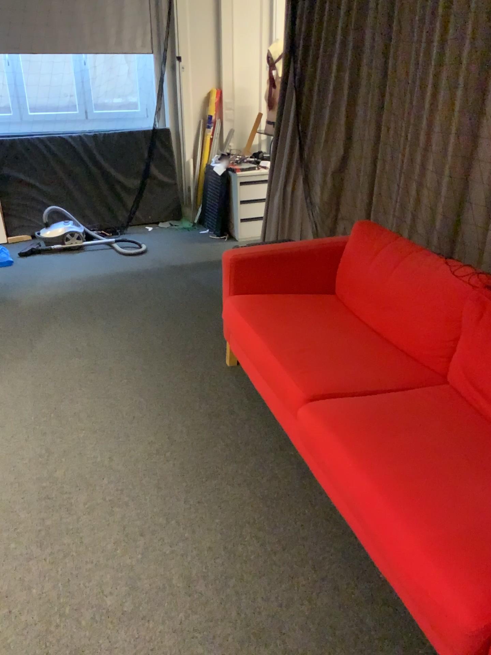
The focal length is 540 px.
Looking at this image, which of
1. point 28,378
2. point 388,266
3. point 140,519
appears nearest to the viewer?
point 140,519

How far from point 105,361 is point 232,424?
2.98ft

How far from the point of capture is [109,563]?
68.8 inches

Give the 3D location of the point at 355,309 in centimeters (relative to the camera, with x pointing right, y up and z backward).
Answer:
(53, 5, -257)

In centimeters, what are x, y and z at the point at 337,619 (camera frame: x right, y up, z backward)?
(27, -87, -157)

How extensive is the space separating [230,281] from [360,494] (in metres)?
1.38

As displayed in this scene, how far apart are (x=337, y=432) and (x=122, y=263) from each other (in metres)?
3.12

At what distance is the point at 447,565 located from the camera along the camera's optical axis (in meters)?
1.24

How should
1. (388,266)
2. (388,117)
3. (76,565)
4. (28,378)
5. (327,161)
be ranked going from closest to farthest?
1. (76,565)
2. (388,266)
3. (28,378)
4. (388,117)
5. (327,161)

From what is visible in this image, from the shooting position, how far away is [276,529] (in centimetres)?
187

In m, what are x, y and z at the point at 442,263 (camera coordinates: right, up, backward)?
(0.82, 0.24, -2.25)

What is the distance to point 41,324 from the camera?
133 inches

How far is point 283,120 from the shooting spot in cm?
380

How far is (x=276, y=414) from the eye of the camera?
6.83ft

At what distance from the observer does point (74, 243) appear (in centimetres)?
477

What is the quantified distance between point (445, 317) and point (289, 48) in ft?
8.25

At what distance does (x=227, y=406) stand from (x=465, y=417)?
1114mm

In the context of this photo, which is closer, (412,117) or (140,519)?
(140,519)

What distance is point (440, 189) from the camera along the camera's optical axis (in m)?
2.68

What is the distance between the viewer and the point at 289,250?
8.80ft

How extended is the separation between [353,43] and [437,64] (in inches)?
29.0

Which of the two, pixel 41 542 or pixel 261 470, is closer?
pixel 41 542

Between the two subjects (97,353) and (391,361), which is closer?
(391,361)
